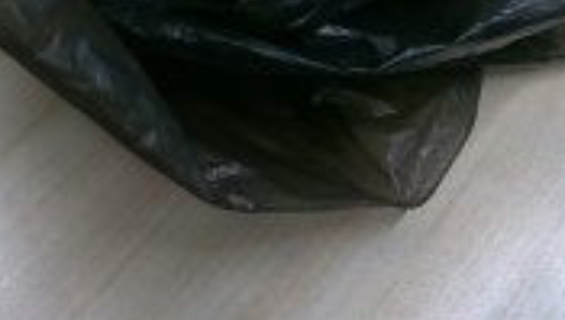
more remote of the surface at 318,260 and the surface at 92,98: the surface at 318,260
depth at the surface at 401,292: 11 cm
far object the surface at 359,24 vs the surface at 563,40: the surface at 563,40
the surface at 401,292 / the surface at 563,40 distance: 6 cm
